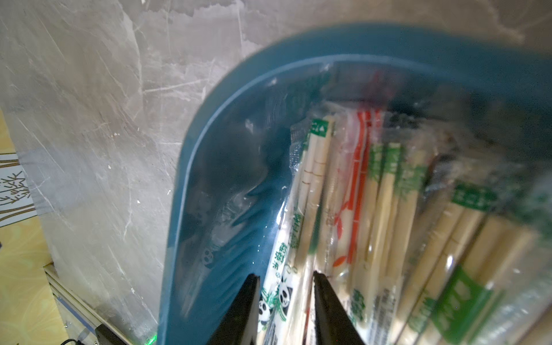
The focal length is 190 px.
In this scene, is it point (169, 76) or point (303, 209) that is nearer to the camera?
point (303, 209)

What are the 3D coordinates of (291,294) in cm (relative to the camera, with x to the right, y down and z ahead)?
(0.7, 6.2, 10.7)

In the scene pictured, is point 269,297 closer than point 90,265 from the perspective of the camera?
Yes

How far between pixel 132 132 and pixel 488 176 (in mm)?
236

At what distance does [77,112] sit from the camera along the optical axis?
209 millimetres

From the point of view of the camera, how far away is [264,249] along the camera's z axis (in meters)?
0.137

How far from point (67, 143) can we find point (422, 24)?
1.170 ft

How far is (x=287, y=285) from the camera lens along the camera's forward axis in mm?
108

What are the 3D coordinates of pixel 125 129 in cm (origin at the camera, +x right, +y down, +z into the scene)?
(-14.3, -3.8, 18.1)

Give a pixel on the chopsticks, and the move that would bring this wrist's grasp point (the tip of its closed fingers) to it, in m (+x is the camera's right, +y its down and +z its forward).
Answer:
[385,194], offset (0.040, -0.043, -0.021)

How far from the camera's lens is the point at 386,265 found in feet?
0.265

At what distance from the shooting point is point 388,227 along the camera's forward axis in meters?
0.077

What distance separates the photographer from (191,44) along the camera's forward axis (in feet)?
0.419

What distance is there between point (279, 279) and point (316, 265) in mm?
31

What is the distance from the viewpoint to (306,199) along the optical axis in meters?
0.096

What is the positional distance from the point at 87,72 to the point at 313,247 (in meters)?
0.250

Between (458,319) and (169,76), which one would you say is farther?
(169,76)

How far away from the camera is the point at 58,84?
211 mm

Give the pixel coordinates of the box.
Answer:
(227, 168)
